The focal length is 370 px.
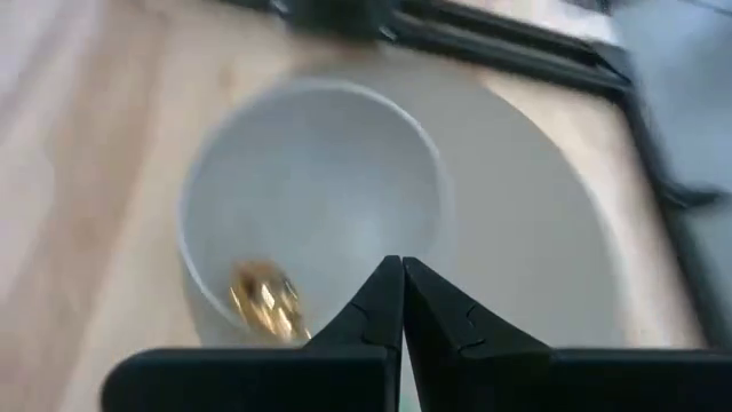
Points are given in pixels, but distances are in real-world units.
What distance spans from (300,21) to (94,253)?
0.925ft

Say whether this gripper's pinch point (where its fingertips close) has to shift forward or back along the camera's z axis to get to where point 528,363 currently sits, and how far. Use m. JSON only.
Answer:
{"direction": "back", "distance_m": 0.070}

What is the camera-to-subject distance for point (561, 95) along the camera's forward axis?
1.493 ft

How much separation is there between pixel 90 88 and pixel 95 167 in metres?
0.07

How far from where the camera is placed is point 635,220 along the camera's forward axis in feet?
1.29

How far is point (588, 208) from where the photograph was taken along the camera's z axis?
1.253 feet

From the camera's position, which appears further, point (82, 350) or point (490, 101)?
point (490, 101)

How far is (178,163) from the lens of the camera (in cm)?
28.8

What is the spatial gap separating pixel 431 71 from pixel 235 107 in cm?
21.4

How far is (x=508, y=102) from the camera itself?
0.42 meters

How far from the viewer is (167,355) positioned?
0.04m

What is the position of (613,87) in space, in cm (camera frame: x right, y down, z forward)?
(31.0, -15.3, 46.9)

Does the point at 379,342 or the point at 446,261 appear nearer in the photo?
the point at 379,342

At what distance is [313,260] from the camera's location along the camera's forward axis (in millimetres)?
282

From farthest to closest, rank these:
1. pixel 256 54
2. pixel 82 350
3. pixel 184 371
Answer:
pixel 256 54, pixel 82 350, pixel 184 371

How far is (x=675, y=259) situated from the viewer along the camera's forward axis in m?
0.38

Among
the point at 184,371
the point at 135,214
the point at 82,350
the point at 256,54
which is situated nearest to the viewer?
the point at 184,371

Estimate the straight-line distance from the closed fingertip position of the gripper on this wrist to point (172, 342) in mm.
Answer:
196

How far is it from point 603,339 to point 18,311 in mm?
423

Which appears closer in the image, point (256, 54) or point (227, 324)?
point (227, 324)

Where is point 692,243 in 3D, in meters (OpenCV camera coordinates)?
(0.332, 0.035, 0.380)

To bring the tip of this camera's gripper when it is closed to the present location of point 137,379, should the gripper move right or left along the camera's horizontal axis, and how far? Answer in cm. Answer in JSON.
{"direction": "left", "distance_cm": 3.3}

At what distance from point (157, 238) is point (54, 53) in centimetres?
18.6

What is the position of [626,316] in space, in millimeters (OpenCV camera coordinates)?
(233, 97, 336)

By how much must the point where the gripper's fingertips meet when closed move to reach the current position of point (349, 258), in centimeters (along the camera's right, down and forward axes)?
(-2.5, 1.9, 18.2)

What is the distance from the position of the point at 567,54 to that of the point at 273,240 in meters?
0.44

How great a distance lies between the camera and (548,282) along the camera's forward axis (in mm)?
329
